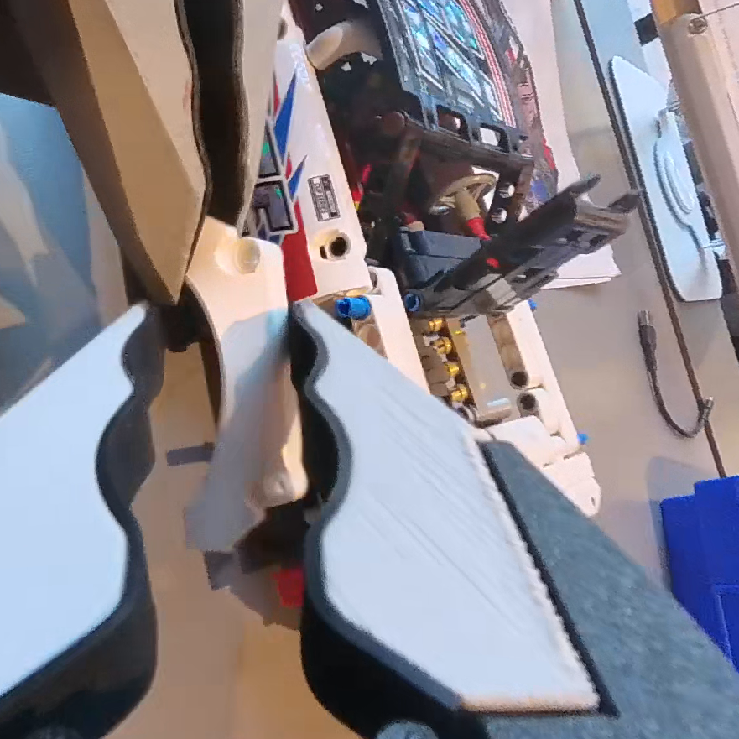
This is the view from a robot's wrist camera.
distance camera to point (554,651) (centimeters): 7.3
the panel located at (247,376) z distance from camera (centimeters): 13.2
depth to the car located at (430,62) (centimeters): 18.9
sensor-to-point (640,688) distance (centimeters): 7.1
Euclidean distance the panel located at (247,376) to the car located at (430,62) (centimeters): 10.8
